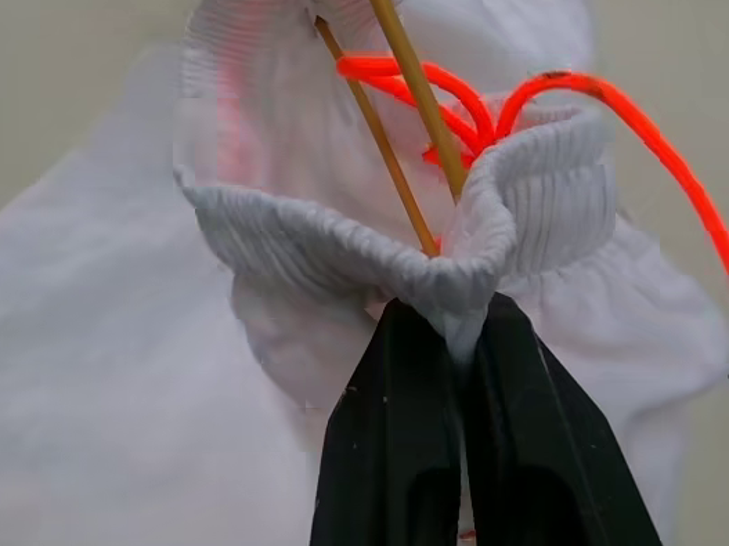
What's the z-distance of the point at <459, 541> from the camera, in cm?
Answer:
7.3 centimeters
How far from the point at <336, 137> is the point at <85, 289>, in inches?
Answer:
5.2 inches
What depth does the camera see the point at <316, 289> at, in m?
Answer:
0.090 meters
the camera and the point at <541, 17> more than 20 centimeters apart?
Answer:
yes
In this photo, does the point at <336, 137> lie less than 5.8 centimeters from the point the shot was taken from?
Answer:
no
